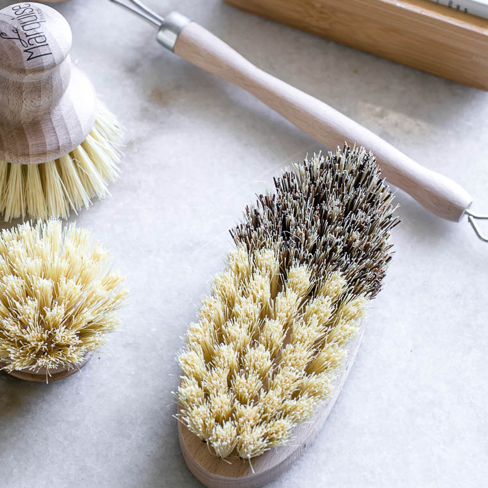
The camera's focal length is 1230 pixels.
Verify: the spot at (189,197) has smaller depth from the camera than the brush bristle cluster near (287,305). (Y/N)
N.

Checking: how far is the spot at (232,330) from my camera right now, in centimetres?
42 centimetres.

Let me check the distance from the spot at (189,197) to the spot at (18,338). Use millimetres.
104 millimetres.

